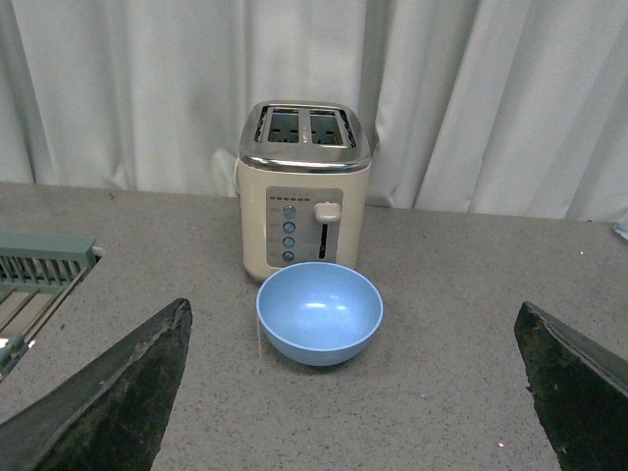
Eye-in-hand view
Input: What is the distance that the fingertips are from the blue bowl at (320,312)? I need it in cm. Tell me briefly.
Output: Around 38.1 cm, I'd say.
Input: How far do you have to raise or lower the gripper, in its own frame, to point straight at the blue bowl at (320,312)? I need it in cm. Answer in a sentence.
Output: Move the gripper 24.4 cm down.
